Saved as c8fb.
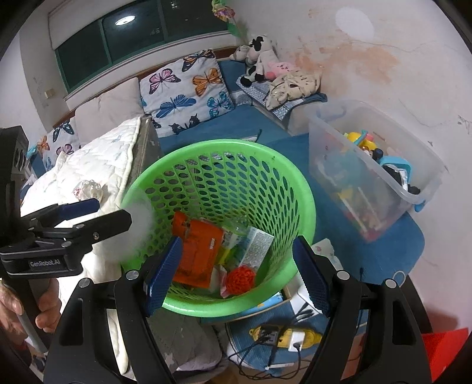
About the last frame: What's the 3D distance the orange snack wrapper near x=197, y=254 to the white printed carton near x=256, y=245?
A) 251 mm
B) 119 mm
B
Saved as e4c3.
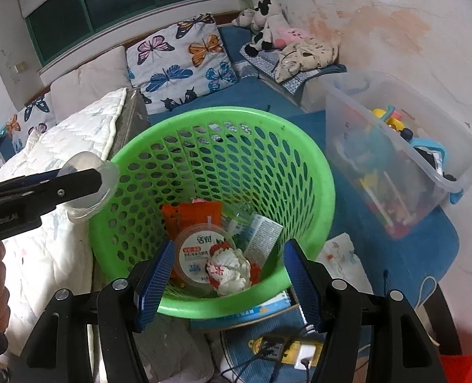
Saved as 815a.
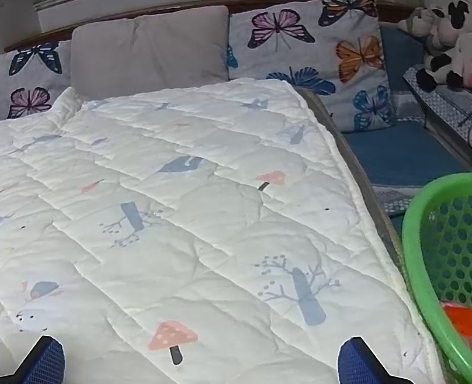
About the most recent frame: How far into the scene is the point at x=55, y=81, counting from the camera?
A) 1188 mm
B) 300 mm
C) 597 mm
A
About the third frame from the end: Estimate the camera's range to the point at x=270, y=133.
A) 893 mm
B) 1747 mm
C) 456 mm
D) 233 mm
A
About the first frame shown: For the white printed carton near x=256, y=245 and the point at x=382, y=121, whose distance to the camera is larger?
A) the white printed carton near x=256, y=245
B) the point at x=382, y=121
B
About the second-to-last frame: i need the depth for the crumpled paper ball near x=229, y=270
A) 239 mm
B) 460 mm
A
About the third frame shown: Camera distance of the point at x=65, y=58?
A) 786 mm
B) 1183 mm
B
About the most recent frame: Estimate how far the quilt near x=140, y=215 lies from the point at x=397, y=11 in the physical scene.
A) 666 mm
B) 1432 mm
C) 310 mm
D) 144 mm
B
